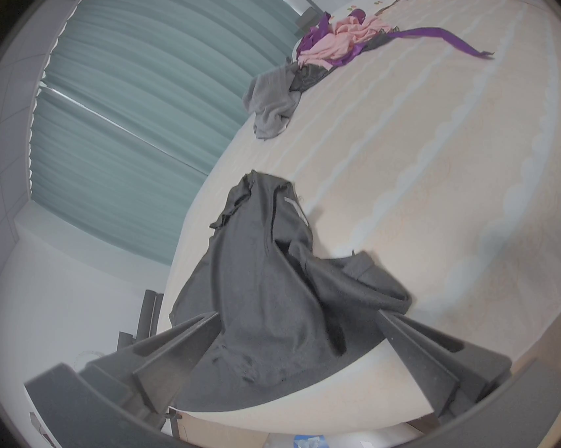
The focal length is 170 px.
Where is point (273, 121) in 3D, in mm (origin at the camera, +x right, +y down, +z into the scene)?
(-19, -230, 350)

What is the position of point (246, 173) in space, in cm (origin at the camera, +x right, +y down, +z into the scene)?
(-8.9, -13.4, 44.1)

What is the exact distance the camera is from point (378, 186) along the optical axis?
131 mm

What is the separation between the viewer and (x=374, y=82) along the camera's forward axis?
0.632ft

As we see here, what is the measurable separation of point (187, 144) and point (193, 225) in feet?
3.58

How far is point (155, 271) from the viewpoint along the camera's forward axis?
214.9 cm

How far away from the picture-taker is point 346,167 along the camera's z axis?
17.2 centimetres

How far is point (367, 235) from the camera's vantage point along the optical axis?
0.404 feet

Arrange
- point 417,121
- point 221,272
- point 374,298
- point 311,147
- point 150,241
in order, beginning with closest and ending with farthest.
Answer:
point 374,298 < point 417,121 < point 311,147 < point 221,272 < point 150,241

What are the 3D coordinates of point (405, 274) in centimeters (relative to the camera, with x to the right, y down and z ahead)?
(7.9, 3.2, 8.9)

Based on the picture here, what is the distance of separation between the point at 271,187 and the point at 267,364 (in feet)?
0.73

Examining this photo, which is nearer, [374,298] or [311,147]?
[374,298]

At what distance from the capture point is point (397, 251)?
0.10 meters

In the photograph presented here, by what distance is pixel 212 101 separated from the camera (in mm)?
1250

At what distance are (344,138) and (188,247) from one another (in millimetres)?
719

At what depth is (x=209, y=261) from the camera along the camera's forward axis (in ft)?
1.24

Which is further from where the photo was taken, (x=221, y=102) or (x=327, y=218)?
(x=221, y=102)

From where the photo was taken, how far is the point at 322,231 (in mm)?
162

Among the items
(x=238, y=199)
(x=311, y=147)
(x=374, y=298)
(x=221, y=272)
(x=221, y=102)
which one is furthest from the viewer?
(x=221, y=102)

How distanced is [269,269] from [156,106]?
1808 millimetres

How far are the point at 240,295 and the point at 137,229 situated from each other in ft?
8.02

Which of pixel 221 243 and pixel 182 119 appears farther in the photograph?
pixel 182 119

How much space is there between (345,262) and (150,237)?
260.9 centimetres
